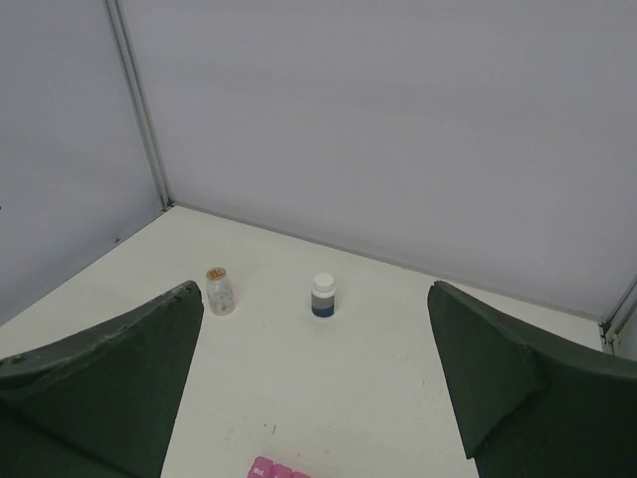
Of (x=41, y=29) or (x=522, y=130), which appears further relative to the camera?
(x=41, y=29)

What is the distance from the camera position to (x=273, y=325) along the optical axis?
0.77 m

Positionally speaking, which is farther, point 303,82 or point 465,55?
point 303,82

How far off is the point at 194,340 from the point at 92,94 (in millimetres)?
1019

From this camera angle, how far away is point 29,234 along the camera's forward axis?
878 mm

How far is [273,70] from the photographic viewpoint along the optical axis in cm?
82.5

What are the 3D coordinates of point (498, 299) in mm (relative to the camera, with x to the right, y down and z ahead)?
(381, 123, 824)

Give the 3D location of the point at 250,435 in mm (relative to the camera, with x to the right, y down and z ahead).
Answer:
(-108, 299, 593)

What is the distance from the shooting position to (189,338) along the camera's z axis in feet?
0.44

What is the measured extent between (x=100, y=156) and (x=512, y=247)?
1015 mm

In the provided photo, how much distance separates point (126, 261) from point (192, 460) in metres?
0.55

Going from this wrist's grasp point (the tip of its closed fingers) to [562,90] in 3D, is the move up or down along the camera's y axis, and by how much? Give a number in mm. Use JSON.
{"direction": "up", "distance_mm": 264}

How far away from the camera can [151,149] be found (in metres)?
1.12

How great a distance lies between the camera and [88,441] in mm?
76

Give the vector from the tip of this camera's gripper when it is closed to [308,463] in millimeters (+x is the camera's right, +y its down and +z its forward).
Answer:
(-16, 305, 411)

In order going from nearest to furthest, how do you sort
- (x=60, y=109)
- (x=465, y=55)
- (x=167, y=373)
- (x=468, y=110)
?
(x=167, y=373)
(x=465, y=55)
(x=468, y=110)
(x=60, y=109)

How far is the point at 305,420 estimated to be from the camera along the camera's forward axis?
2.008 feet

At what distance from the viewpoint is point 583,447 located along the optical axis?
2.59 inches

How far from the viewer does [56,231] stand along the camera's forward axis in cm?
93.4

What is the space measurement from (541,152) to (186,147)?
0.86 metres

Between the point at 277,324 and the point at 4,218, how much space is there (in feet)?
2.07

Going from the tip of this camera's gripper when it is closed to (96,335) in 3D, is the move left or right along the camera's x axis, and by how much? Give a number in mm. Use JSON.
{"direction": "left", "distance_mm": 52}

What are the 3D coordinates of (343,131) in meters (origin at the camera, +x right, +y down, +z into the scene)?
(0.051, -0.236, 0.833)

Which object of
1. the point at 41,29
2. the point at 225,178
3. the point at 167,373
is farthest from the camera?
the point at 225,178

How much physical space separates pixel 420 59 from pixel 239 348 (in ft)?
2.04

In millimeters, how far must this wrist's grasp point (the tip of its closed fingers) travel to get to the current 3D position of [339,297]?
690

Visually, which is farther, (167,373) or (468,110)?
(468,110)
